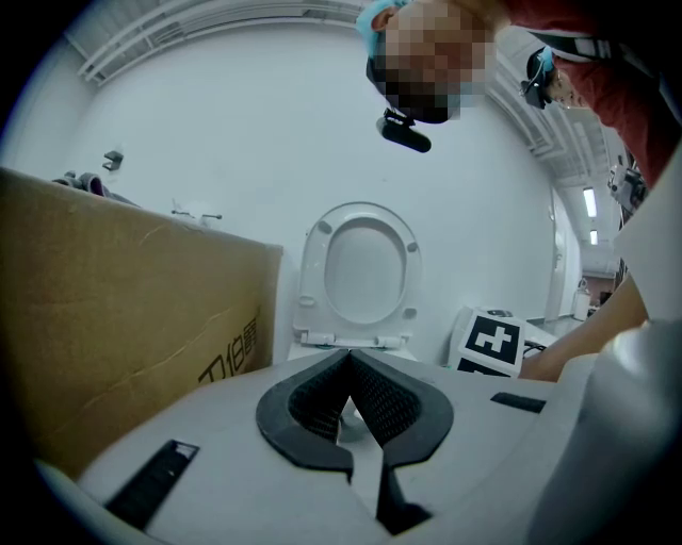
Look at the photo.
**From the camera, how far is point (x=299, y=299)? A rough figure will do. Don't use digits.**
Thirty-eight centimetres.

**From the camera, how far is point (x=359, y=149)? A rough figure will do. Don't use digits.**
Sixty-one centimetres.

**From the camera, how far is point (x=276, y=200)? A rough figure will do. Don't use digits.**
Fifty-seven centimetres.

**From the camera, how far is point (x=312, y=162)? A rough figure will do. Don't use digits.**
Fifty-nine centimetres.

**From the camera, how far is point (x=376, y=298)? A rough figure will do. Don't use digits.**
Forty-four centimetres.

**From the camera, how far is point (x=206, y=261)? A rough figure will do. Don't use digits.**
Sixteen centimetres.

